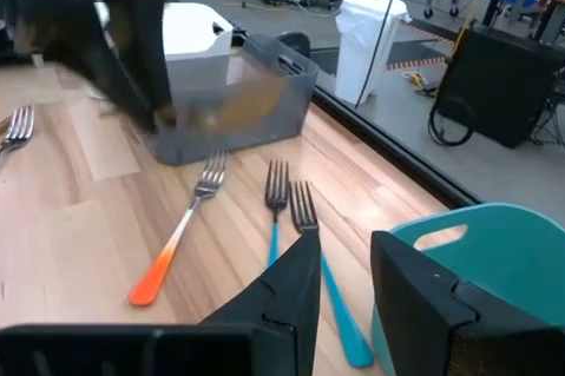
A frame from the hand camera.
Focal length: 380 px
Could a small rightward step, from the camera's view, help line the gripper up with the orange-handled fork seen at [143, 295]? No
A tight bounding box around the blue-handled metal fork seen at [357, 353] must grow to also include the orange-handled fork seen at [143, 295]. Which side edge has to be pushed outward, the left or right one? Left
